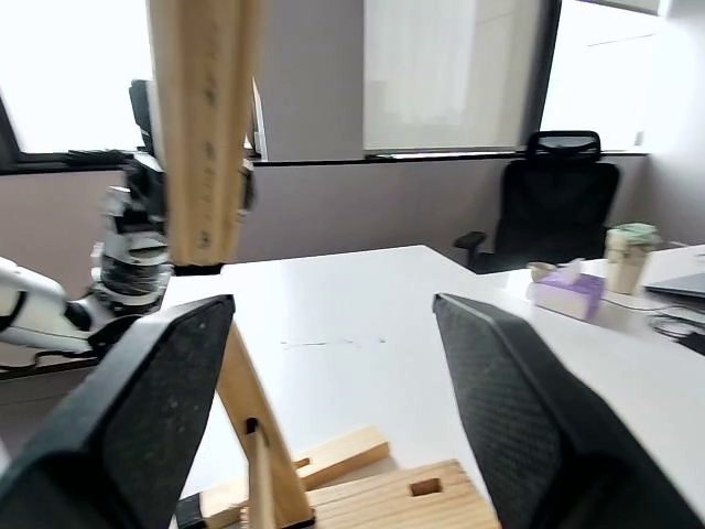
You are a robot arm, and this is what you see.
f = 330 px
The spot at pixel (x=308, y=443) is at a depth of 40.6 cm.
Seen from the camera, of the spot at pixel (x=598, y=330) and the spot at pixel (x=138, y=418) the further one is the spot at pixel (x=598, y=330).
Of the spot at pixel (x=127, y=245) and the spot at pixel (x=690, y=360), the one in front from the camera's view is the spot at pixel (x=127, y=245).
